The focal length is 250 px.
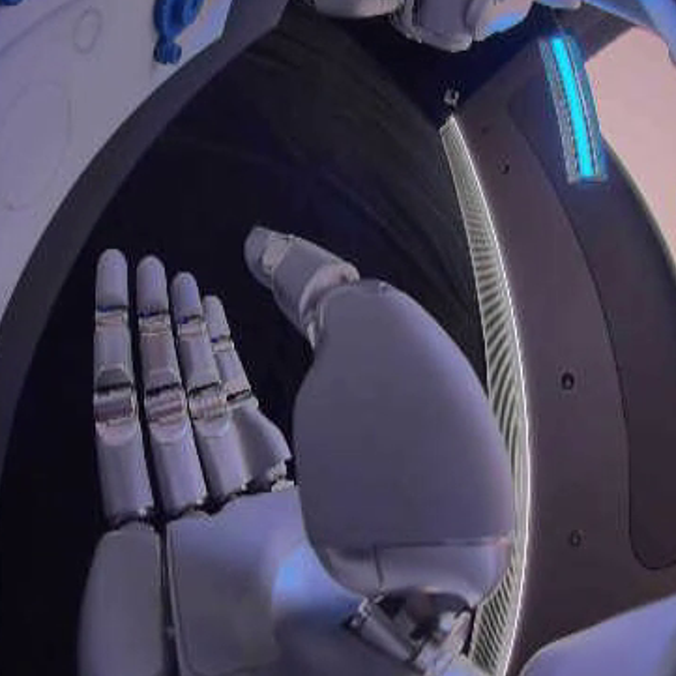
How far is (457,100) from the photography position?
2.366m

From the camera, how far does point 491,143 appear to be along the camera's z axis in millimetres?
2007

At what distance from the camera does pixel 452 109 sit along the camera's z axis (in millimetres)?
2478

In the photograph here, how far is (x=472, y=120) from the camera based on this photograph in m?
2.239

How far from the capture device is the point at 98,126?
107 mm

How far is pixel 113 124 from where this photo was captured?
125mm
